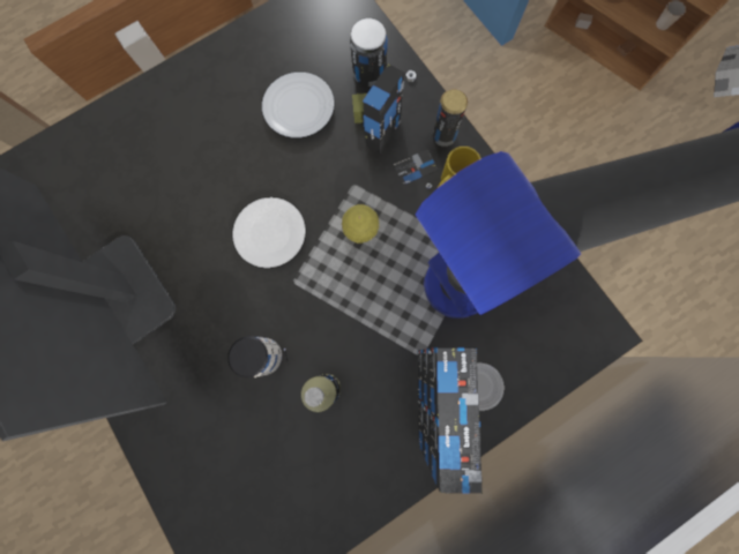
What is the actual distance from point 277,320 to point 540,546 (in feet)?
1.929

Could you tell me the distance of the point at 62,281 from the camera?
669 millimetres

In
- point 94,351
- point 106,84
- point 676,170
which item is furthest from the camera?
point 106,84

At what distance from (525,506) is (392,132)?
0.761 m

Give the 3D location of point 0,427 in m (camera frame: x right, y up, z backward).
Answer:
(-0.392, -0.160, -0.434)

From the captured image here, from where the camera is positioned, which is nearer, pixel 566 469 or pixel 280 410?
pixel 566 469

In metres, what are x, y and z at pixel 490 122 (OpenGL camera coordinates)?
(0.538, 0.688, -1.820)

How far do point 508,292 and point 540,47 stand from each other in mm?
1997

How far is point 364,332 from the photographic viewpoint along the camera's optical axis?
2.776ft

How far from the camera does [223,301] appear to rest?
0.866 meters

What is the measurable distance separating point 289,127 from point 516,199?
0.713 m

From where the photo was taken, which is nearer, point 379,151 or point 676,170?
point 676,170

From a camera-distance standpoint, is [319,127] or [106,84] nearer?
[319,127]

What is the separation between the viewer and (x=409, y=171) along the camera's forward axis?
0.910 meters

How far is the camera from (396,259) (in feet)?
2.863

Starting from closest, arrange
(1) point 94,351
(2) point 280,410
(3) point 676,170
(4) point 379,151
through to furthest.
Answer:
(3) point 676,170
(1) point 94,351
(2) point 280,410
(4) point 379,151

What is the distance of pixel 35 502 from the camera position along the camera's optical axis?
1571 millimetres

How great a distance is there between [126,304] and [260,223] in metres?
0.326

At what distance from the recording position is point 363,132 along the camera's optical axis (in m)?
0.932

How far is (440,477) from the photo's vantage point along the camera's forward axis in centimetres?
52.3

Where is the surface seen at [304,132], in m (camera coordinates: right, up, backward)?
(-0.147, 0.326, -0.919)

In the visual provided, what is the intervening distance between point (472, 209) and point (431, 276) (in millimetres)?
484

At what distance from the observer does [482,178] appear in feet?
1.145
